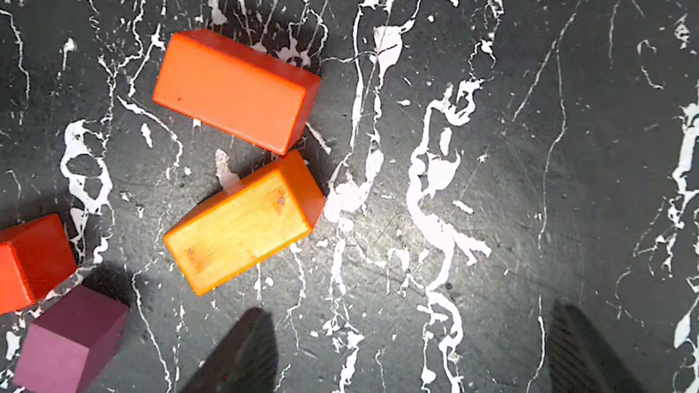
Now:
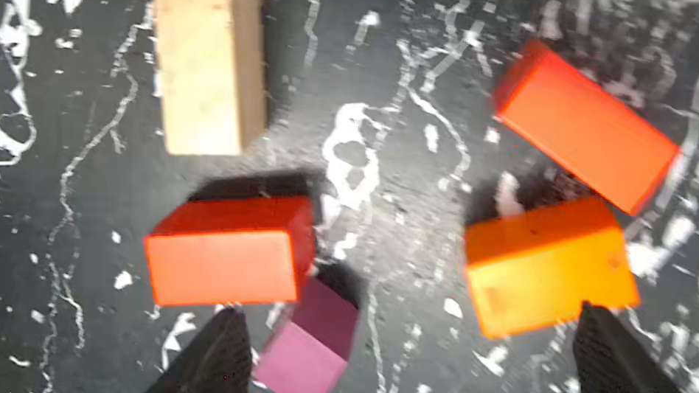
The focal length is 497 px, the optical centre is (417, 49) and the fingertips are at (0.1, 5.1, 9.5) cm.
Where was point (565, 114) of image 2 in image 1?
[206, 85]
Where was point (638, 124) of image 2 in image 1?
[265, 77]
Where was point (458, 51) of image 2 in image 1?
[148, 54]
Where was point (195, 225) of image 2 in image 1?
out of view
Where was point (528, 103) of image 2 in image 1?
[173, 83]
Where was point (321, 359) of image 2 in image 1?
[68, 352]
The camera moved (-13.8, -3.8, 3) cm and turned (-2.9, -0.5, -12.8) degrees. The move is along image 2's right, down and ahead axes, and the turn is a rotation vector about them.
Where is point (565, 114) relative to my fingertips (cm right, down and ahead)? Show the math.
In image 1: (206, 85)
Lens distortion: small
Without the rotation = (206, 85) rotated by (2.9, 0.5, 12.8) degrees = (211, 13)
Shift in x = 211 - 565 = -354 px
Pixels from centre = 211 - 417 = -206 px
Depth = (focal length · move right - pixels from centre · move ahead) / shift = (497 · (-13.8) - (-206) · 3) / (-354) = (-6858.6 - (-618)) / (-354) = -6240.6 / (-354) = 17.6 cm
Right of the camera ≈ 5.3 cm
Down from the camera ≈ 2.1 cm
From the fingertips = (right, down, depth) - fingertips = (5.3, 2.1, 17.6) - (0.1, 5.1, 9.5) = (5.2, -3.0, 8.1) cm
Between the fingers? no
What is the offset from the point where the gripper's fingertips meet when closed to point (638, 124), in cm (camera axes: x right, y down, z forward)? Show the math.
In image 1: (265, 77)
Lens distortion: small
Without the rotation = (265, 77) rotated by (2.9, 0.5, 12.8) degrees = (270, 18)
Shift in x = 270 - 638 = -368 px
Pixels from centre = 270 - 417 = -147 px
Depth = (focal length · move right - pixels from centre · move ahead) / shift = (497 · (-13.8) - (-147) · 3) / (-368) = (-6858.6 - (-441)) / (-368) = -6417.6 / (-368) = 17.4 cm
Right of the camera ≈ 7.8 cm
Down from the camera ≈ 2.4 cm
From the fingertips = (right, down, depth) - fingertips = (7.8, 2.4, 17.4) - (0.1, 5.1, 9.5) = (7.7, -2.7, 7.9) cm
Between the fingers? no
